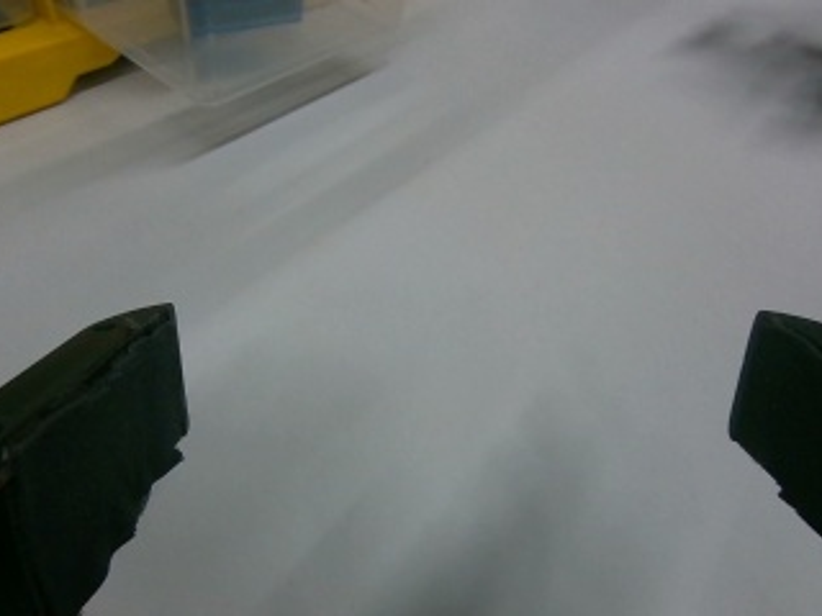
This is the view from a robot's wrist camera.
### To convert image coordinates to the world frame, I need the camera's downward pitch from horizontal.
~50 degrees.

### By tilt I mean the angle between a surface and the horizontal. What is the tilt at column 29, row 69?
~89 degrees.

